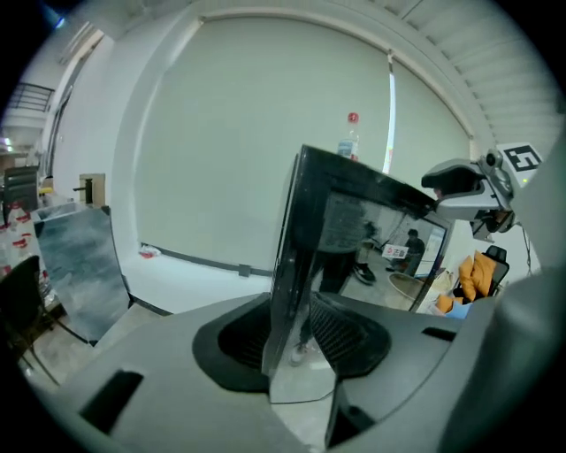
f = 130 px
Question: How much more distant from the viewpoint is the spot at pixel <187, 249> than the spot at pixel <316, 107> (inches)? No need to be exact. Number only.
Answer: 7

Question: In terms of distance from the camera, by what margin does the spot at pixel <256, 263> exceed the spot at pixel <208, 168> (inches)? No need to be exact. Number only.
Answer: 7

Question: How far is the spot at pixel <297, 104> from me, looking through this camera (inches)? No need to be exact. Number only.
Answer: 25

